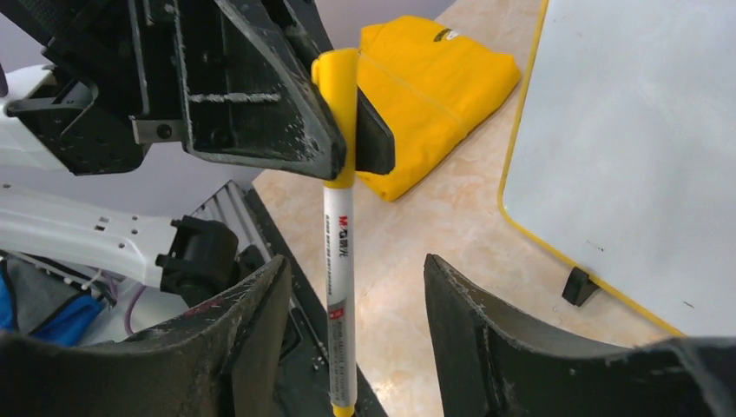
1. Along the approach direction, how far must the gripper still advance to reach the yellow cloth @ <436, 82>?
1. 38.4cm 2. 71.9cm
1.
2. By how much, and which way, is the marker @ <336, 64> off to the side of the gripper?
0.5cm left.
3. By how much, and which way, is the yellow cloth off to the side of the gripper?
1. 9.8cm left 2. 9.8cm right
2.
